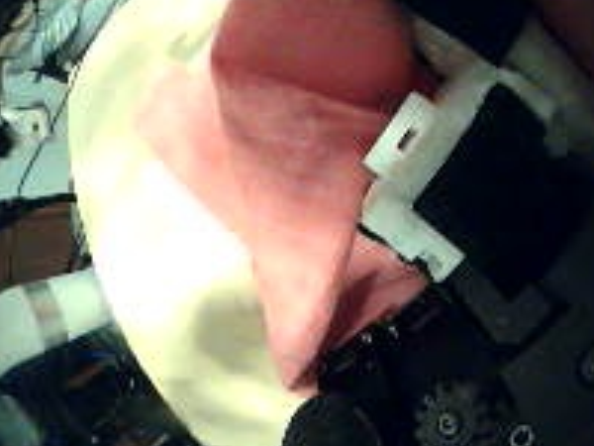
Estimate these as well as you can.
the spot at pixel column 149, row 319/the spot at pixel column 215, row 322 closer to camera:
the spot at pixel column 215, row 322
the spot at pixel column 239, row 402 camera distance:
8.3 in
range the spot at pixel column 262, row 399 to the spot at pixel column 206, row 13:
16.3 in
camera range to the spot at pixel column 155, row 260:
8.4 in
